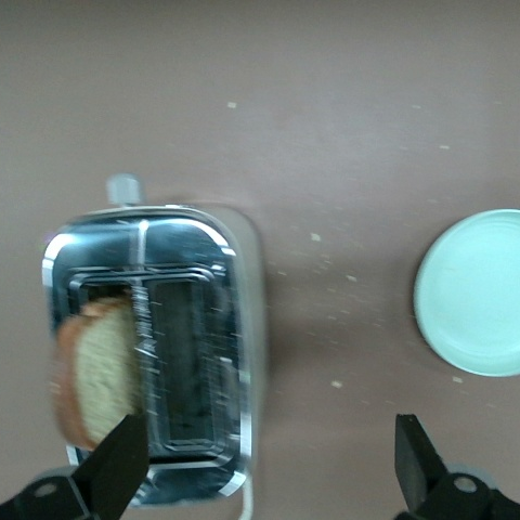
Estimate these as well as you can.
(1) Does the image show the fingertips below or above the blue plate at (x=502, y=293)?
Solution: below
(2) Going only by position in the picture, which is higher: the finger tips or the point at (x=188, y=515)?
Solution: the finger tips
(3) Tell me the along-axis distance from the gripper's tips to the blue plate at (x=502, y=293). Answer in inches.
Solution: 13 inches
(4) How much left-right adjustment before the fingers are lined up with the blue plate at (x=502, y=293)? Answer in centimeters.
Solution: 25 centimeters right
